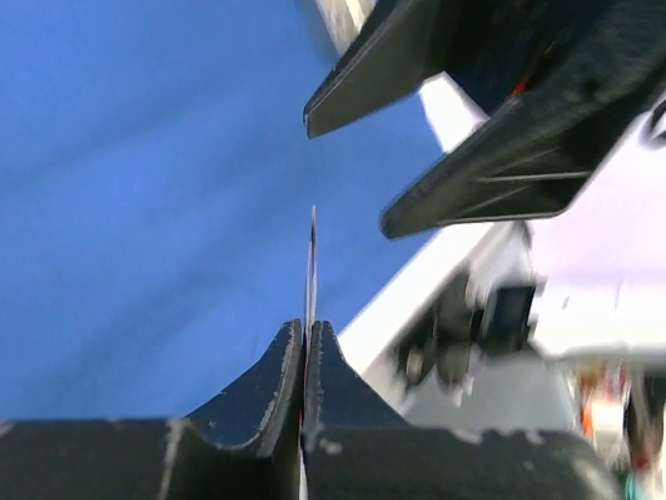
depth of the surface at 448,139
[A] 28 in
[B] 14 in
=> A
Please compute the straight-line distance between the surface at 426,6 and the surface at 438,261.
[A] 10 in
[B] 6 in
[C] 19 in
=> C
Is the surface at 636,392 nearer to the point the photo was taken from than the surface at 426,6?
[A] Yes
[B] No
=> B
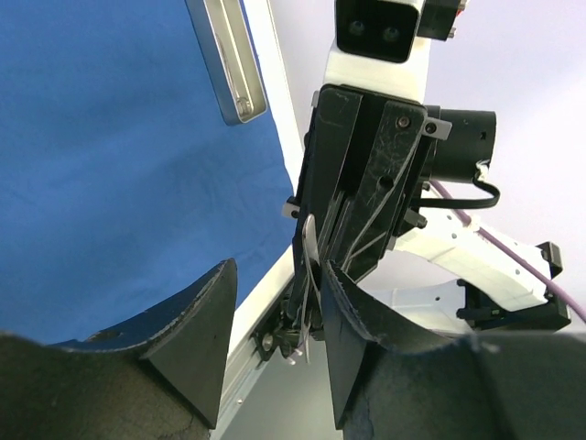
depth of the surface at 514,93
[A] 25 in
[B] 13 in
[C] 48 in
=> A
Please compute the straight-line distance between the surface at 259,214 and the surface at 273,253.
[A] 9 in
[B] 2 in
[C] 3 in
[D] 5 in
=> C
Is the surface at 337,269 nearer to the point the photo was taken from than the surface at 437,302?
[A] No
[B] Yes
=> B
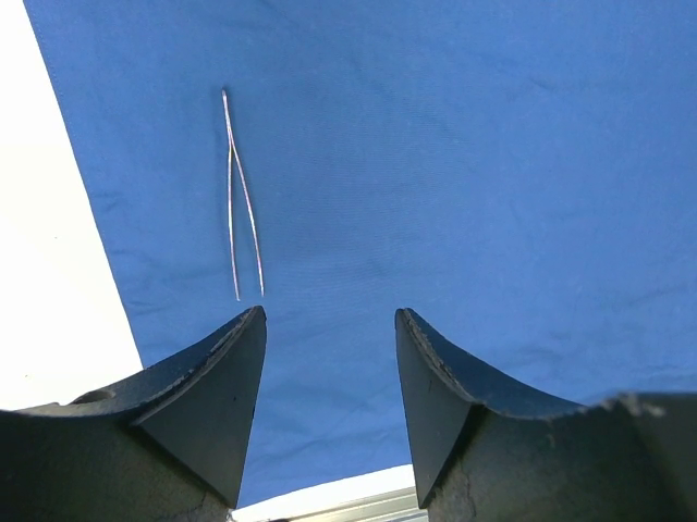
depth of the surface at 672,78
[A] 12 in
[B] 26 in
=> A
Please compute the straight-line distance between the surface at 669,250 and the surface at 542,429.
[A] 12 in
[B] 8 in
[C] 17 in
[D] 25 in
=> C
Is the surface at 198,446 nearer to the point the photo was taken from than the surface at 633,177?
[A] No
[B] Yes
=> B
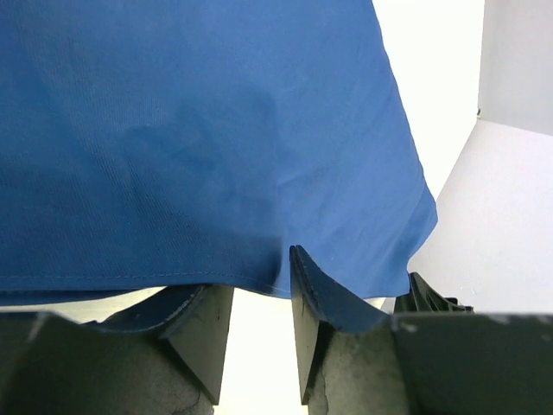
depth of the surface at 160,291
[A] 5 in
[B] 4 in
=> B
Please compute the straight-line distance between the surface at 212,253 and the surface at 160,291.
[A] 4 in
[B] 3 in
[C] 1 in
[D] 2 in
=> D
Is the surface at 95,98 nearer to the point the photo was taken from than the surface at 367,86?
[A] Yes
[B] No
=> A
